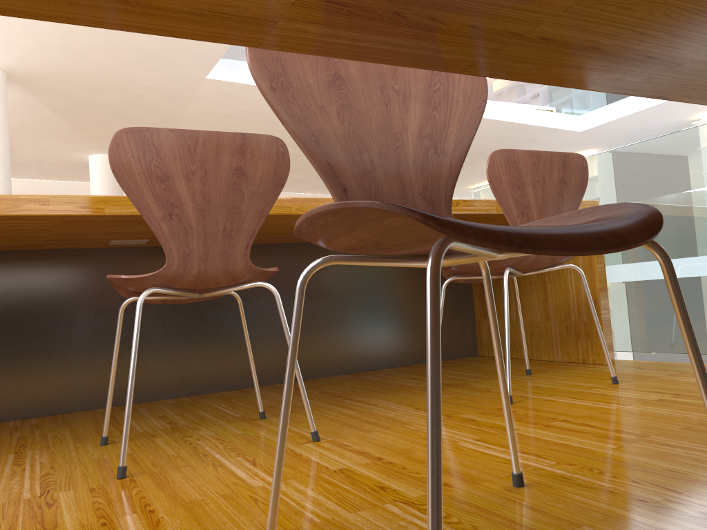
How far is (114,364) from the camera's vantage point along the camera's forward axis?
1499mm

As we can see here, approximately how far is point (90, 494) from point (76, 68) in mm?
5696

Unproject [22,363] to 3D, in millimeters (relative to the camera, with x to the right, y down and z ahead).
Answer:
(-1087, 323, 2011)

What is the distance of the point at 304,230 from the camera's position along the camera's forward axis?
2.23ft

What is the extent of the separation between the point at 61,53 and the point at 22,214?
4.86m

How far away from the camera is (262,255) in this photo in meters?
2.42

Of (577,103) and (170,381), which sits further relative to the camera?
(577,103)

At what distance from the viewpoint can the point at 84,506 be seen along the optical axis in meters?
1.01

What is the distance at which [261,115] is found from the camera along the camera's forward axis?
7544 mm

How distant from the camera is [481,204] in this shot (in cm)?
202

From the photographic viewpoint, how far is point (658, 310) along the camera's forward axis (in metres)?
2.19

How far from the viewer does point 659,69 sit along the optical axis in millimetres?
740

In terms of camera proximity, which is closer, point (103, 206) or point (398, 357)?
point (103, 206)

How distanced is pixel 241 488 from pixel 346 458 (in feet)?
0.76

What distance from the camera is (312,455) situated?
4.06 feet

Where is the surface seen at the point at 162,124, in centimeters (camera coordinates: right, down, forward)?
(-237, -174, 759)

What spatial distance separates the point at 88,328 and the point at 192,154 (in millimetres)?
1101

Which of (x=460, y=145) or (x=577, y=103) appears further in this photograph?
(x=577, y=103)

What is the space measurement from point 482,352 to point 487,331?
0.35 feet

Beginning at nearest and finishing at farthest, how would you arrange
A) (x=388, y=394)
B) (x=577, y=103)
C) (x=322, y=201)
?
(x=322, y=201), (x=388, y=394), (x=577, y=103)

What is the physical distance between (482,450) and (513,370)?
1.15 metres

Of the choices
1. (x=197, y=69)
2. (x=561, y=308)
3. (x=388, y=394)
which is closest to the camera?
(x=388, y=394)

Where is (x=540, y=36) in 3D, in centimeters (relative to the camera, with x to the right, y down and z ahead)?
(19, -23, 62)
